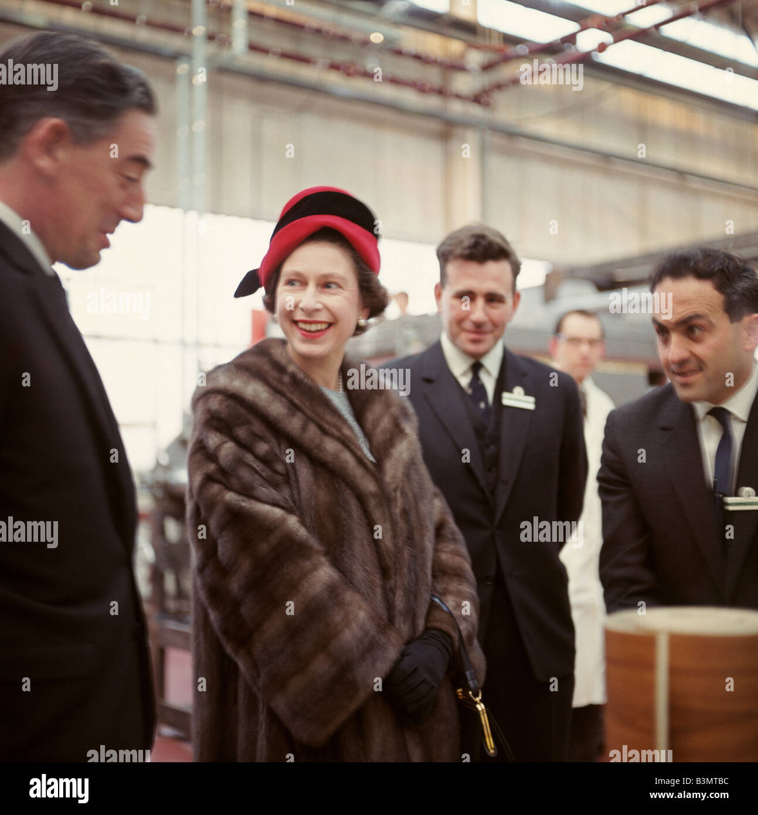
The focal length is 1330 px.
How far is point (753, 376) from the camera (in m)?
1.843
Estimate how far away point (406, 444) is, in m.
2.131
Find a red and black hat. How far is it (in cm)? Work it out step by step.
Position in the image: (309, 223)
Opposite edges: (234, 292), (367, 208)
Size in pixels = √((367 − 234)² + (292 − 208)²) = 157 px
Physical size ≈ 24.5 cm
Depth = focal length × physical size ÷ size in pixels = 1330 × 24.5 ÷ 157 = 207.5 cm
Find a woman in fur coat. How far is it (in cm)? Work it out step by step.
Position in the image: (322, 530)
Opposite edges: (298, 196), (334, 758)
Size in pixels = √((334 − 298)² + (758 − 196)²) = 563 px
Physical size ≈ 84.1 cm
Depth = focal length × physical size ÷ size in pixels = 1330 × 84.1 ÷ 563 = 198.7 cm
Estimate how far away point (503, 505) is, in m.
2.383
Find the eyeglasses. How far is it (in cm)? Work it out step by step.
Position in the image: (578, 340)
Opposite edges: (556, 338), (601, 344)
Size in pixels = √((601 − 556)² + (344 − 338)²) = 45 px
Physical size ≈ 12.7 cm
Depth = focal length × physical size ÷ size in pixels = 1330 × 12.7 ÷ 45 = 375.4 cm
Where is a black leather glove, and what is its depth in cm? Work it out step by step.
Position in the image: (419, 676)
Opposite edges: (402, 719), (438, 629)
Size in pixels = √((438 − 402)² + (719 − 629)²) = 97 px
Physical size ≈ 14.1 cm
Depth = focal length × physical size ÷ size in pixels = 1330 × 14.1 ÷ 97 = 193.3 cm
